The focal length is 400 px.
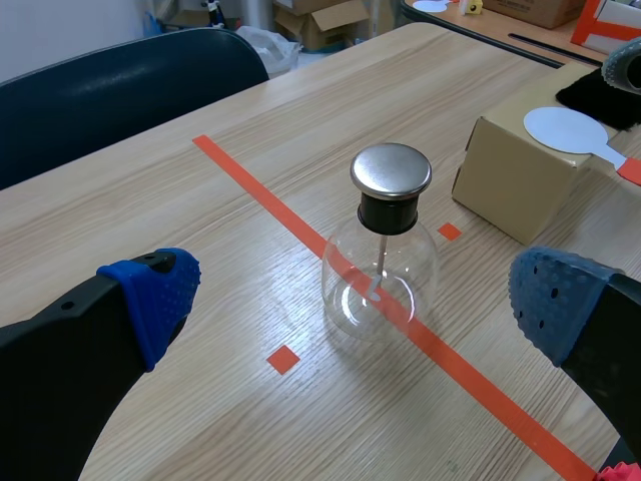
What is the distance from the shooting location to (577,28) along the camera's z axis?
0.670m

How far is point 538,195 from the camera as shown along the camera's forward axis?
0.357 m

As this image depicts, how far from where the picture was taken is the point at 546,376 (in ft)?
1.023

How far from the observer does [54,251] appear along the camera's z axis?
0.401 metres

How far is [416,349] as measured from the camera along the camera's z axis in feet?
1.077

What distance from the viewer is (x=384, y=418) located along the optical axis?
0.961 feet

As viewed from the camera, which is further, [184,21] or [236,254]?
[184,21]

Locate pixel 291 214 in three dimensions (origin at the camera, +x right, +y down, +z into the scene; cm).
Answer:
(-3.4, -3.6, 42.9)

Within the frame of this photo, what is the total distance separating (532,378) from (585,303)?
0.883 feet

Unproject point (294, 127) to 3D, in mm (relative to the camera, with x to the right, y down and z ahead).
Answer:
(-39, -164, 535)

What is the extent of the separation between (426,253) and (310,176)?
0.222 metres

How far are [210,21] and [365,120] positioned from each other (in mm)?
1606

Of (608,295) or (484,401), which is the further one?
(484,401)

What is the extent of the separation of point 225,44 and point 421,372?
0.540 meters

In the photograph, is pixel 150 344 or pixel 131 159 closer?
pixel 150 344

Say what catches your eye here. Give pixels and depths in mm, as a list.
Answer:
- brown cardboard box [506, 185]: 378 mm
- white round paddle [563, 127]: 351 mm

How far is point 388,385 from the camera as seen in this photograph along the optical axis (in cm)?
30.9

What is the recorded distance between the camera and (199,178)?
46.9 cm
